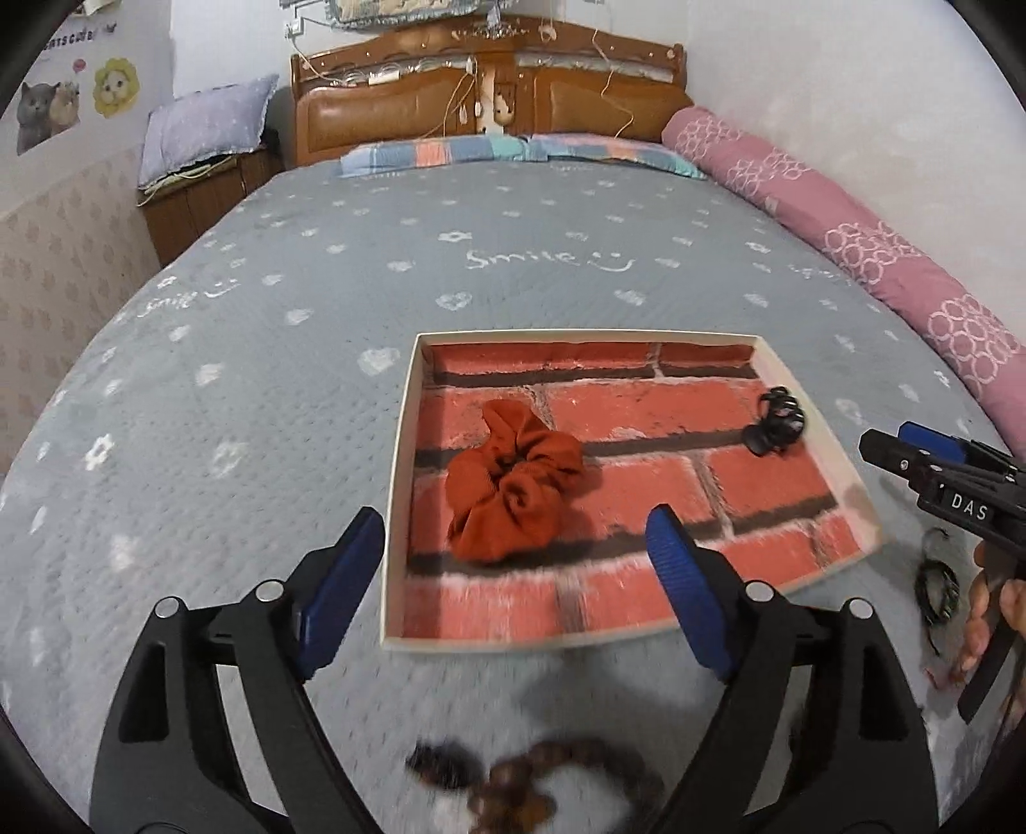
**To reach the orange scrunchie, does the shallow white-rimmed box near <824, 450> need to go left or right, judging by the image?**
Left.

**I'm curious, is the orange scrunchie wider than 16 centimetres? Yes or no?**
No.

